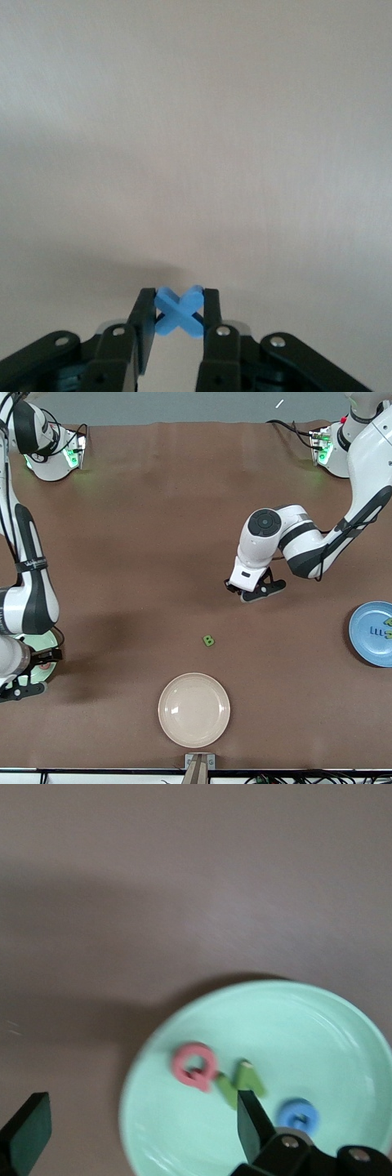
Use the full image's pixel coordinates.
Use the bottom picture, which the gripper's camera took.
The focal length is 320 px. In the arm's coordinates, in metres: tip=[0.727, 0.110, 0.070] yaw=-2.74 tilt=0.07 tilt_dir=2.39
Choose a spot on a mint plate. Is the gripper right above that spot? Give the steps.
Mint plate: at (346, 1020)
Spot straight below the gripper: (145, 1055)
Gap right in the image ≈ 0.144 m
Gap up in the image ≈ 0.018 m
Image right, in the arm's axes = (cos(yaw), sin(yaw)) = (cos(-2.74), sin(-2.74)) = (-0.920, -0.391)
Image up, in the arm's axes = (-sin(yaw), cos(yaw)) = (0.391, -0.920)
Move = gap right * image right + gap up * image up = 0.144 * (-0.920, -0.391) + 0.018 * (0.391, -0.920) = (-0.125, -0.073) m
Goal = tip + move = (0.727, 0.110) + (-0.125, -0.073) = (0.602, 0.037) m
Distance to move = sqrt((-0.125)^2 + (-0.073)^2) = 0.145 m
Lined up (within 0.02 m)? 0.145 >= 0.02, so no
